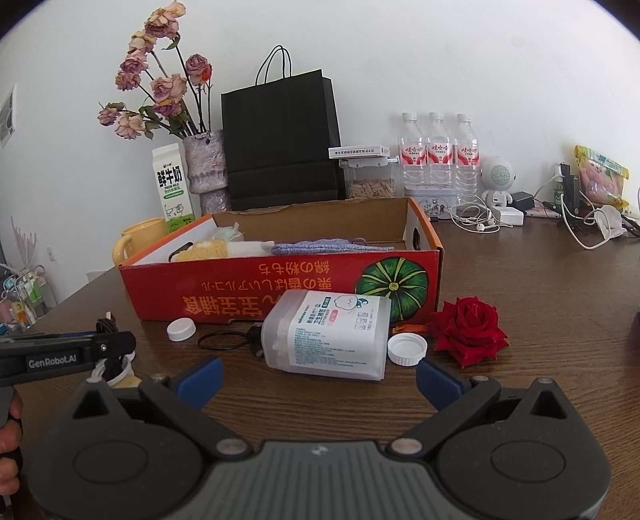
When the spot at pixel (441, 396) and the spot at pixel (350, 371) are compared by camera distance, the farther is the spot at pixel (350, 371).
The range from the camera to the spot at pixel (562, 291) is 26.3 centimeters.
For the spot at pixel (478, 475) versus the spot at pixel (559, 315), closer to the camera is the spot at pixel (478, 475).
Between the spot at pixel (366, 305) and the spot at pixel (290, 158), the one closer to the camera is the spot at pixel (366, 305).
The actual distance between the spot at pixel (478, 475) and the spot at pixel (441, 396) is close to 5.9 centimeters.
